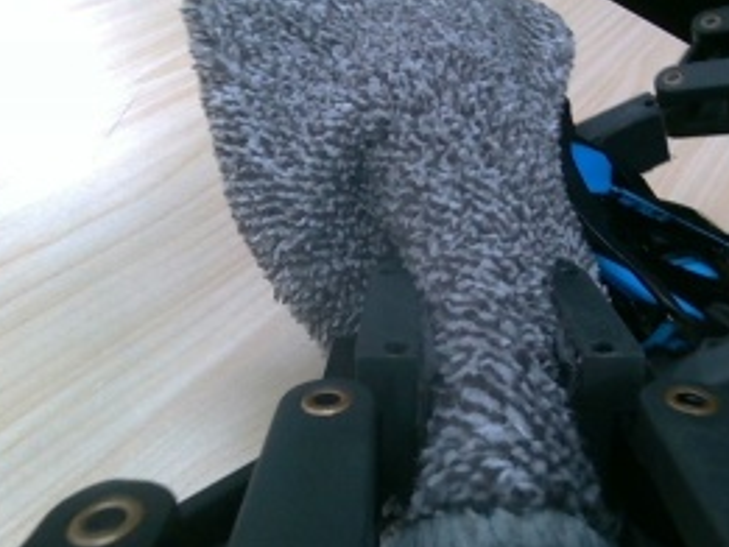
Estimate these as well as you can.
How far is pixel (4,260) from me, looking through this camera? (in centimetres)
22.0 centimetres
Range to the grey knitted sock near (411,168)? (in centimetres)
10.0 centimetres
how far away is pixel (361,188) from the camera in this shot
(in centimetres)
10.8 centimetres
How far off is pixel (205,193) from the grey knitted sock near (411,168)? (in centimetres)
16.7 centimetres
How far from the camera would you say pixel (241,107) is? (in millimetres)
106 millimetres
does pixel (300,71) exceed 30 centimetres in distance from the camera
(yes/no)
no
